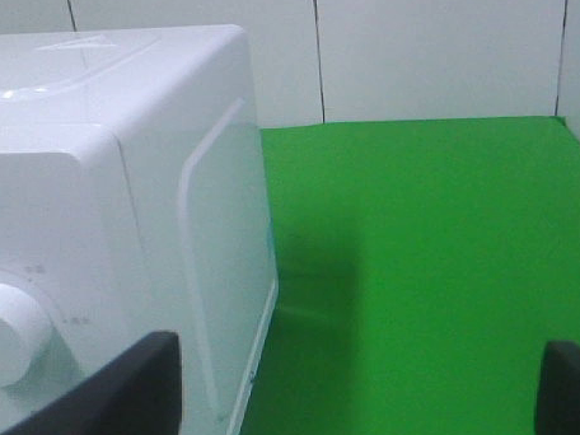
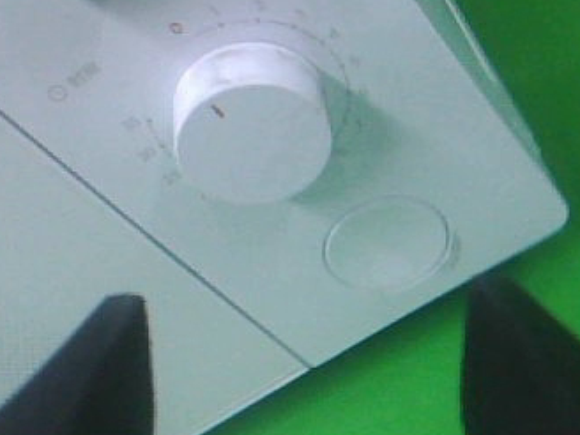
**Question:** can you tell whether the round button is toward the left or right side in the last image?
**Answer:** right

